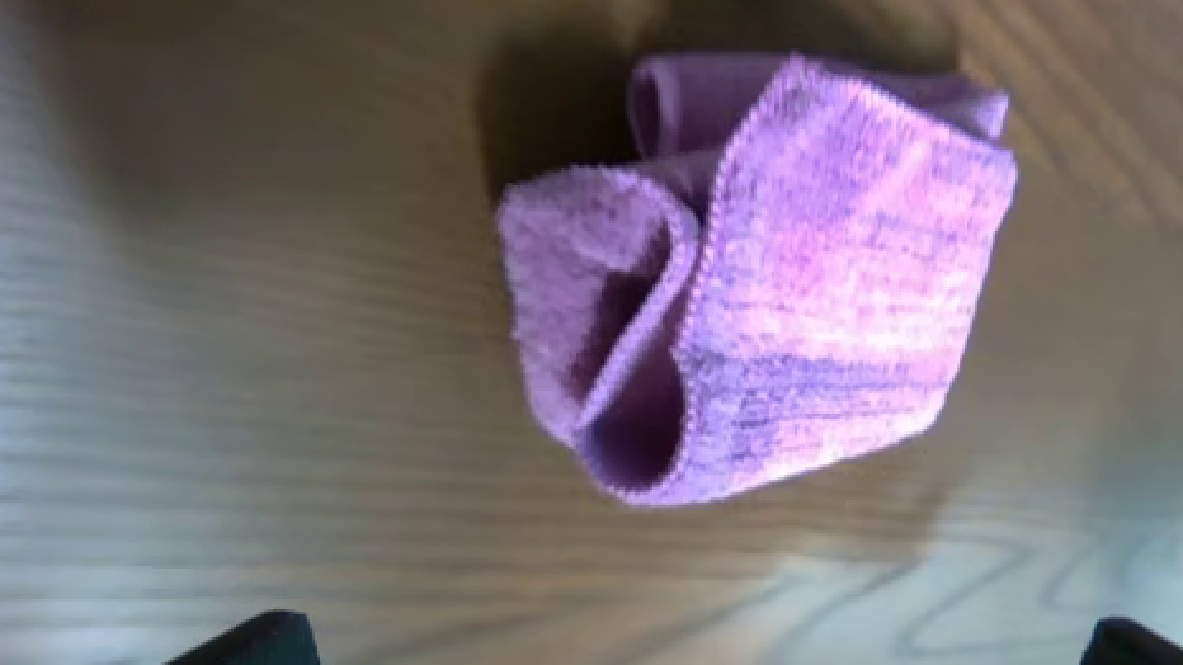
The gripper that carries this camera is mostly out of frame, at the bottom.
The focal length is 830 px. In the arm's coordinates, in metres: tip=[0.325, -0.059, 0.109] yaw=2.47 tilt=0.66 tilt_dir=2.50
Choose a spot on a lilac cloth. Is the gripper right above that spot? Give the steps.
Lilac cloth: pixel (747, 272)
Where the gripper would land: (349, 329)
Gap right in the image ~ 0.067 m
Gap up in the image ~ 0.015 m
Image right, in the arm's axes = (cos(yaw), sin(yaw)) = (cos(2.47), sin(2.47)) = (-0.783, 0.622)
Image up, in the arm's axes = (-sin(yaw), cos(yaw)) = (-0.622, -0.783)
Move = gap right * image right + gap up * image up = 0.067 * (-0.783, 0.622) + 0.015 * (-0.622, -0.783) = (-0.062, 0.030) m
New position = tip + move = (0.325, -0.059) + (-0.062, 0.030) = (0.263, -0.029) m
Distance to move = sqrt((-0.062)**2 + 0.030**2) = 0.069 m
Lined up (within 0.02 m)? 0.069 >= 0.02, so no
